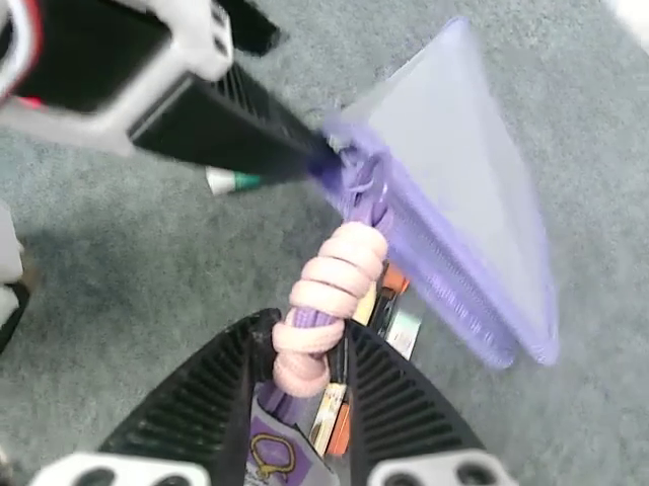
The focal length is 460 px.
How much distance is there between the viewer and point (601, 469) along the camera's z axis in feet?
0.941

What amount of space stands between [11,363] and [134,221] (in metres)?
0.095

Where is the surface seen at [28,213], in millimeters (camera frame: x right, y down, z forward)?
(-170, -17, 255)

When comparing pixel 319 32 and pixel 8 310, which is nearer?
pixel 8 310

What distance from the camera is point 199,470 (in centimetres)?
7.3

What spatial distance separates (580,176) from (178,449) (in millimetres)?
357

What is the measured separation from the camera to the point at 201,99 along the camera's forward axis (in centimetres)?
9.4

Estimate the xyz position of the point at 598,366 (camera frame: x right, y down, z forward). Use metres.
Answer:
(0.177, 0.082, 0.307)

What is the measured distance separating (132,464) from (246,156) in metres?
0.070

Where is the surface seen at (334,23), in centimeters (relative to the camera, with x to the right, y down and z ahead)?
(-0.1, -16.4, 34.1)

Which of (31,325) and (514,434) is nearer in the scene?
(31,325)

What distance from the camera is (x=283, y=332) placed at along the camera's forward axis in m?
0.115

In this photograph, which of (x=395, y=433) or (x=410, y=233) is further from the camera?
(x=410, y=233)

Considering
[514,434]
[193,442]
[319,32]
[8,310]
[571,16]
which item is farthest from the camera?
[571,16]

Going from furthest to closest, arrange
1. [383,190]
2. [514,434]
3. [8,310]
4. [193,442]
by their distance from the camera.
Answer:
1. [514,434]
2. [8,310]
3. [383,190]
4. [193,442]

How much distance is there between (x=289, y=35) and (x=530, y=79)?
0.195 meters

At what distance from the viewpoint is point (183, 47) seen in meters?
0.089

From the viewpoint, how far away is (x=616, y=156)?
366mm

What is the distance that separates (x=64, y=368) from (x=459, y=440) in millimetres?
228

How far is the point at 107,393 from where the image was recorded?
9.45 inches

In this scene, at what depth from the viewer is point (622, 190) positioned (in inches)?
14.05

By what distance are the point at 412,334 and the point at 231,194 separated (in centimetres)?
13.9

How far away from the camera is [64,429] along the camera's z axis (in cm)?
23.1
